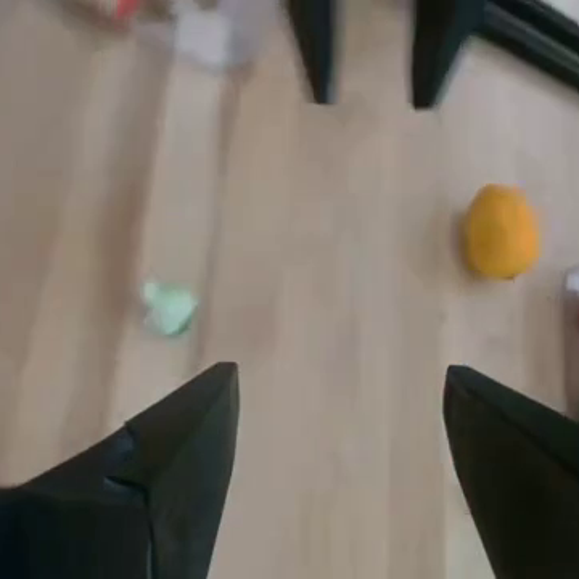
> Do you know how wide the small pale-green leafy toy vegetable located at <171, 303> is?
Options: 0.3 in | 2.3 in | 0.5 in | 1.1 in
1.1 in
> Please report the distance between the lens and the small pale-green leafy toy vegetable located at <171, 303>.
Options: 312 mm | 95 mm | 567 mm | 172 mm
312 mm
